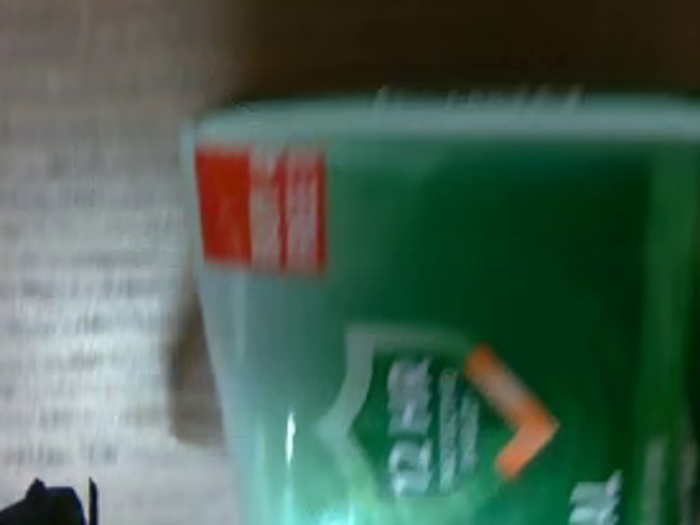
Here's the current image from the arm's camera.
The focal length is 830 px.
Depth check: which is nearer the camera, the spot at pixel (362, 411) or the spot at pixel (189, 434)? The spot at pixel (362, 411).
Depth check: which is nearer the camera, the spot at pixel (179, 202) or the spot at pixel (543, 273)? The spot at pixel (543, 273).
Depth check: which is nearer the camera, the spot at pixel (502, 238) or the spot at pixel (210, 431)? The spot at pixel (502, 238).
